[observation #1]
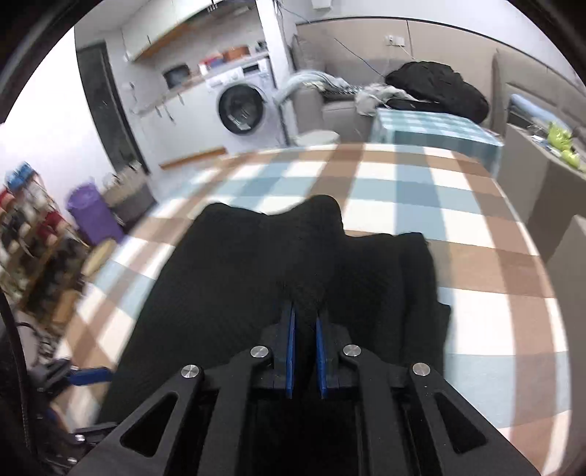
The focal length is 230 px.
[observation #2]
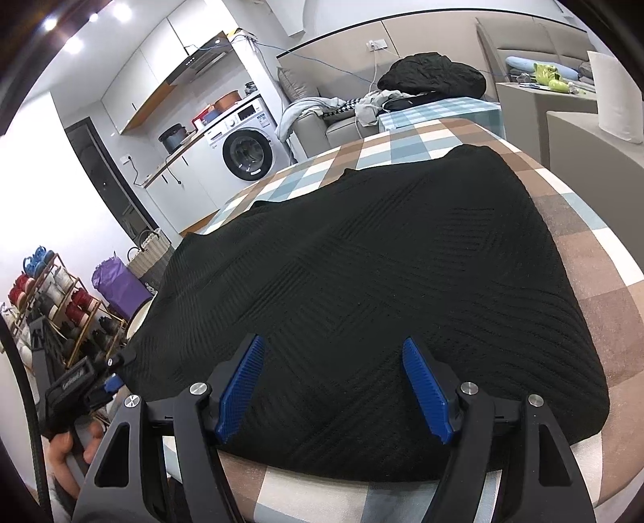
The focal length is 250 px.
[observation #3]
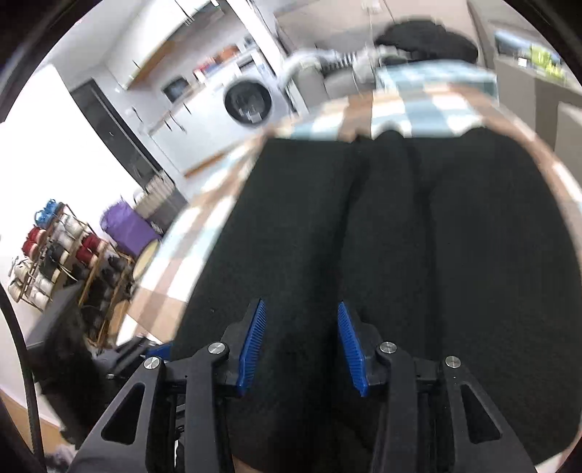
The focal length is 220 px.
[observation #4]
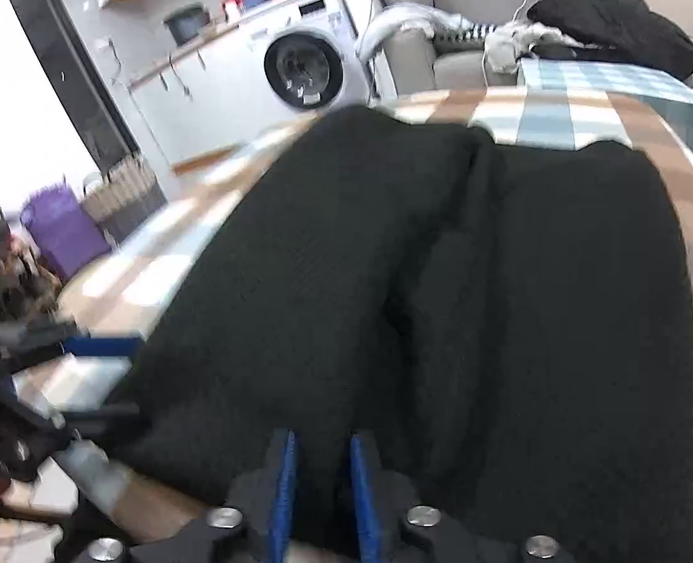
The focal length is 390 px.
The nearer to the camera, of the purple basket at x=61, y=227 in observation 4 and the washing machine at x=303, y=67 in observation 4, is the purple basket.
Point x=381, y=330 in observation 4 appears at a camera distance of 17cm.
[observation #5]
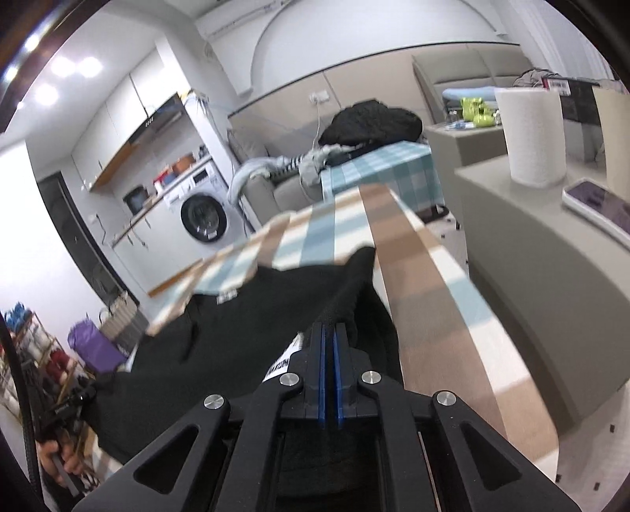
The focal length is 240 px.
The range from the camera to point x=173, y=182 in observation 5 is 183cm.
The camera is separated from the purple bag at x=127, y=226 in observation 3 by 116cm.
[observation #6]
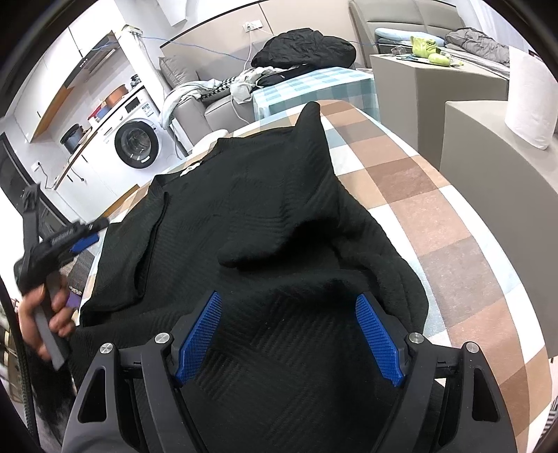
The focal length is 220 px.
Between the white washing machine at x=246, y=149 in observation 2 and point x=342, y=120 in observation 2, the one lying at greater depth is the white washing machine at x=246, y=149 in observation 2.
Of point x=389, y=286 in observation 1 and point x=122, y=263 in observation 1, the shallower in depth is point x=389, y=286 in observation 1.
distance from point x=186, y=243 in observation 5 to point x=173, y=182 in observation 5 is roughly 65cm
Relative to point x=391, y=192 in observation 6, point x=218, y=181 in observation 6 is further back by 10cm.
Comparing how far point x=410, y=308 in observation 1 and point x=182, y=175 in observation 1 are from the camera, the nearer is point x=410, y=308 in observation 1.
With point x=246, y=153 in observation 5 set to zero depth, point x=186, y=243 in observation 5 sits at 32cm.
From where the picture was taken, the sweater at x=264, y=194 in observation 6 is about 25cm away.
